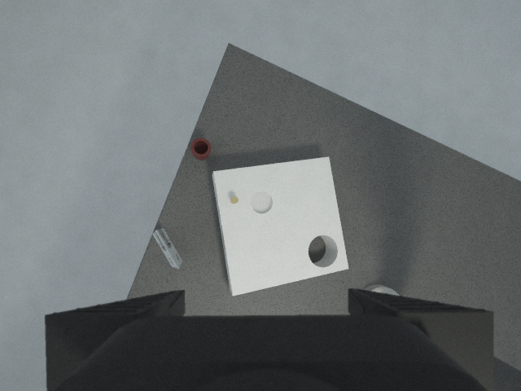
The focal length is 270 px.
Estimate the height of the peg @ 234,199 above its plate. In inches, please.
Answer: 0.5 inches
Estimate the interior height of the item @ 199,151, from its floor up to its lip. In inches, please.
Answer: 0.9 inches
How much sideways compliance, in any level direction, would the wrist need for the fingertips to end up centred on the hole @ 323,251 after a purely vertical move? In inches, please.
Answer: 6.1 inches
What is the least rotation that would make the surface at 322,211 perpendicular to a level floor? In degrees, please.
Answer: 90°
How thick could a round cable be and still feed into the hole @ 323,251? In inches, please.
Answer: 2.0 inches
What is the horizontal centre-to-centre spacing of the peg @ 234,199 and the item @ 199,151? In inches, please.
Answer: 3.7 inches
